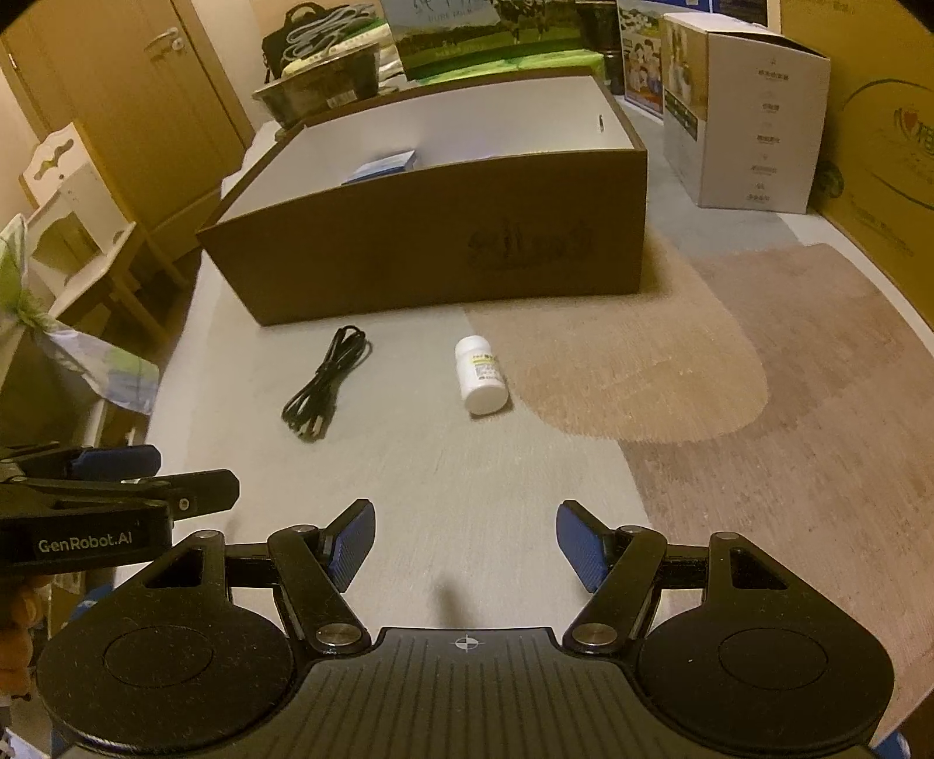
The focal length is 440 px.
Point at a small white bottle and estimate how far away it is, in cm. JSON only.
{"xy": [484, 393], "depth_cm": 26.1}
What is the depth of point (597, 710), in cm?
4.2
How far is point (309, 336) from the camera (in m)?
0.357
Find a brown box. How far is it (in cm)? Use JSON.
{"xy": [523, 198], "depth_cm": 25.1}
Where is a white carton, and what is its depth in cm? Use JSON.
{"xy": [744, 90], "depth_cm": 23.9}
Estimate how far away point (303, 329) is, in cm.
36.4
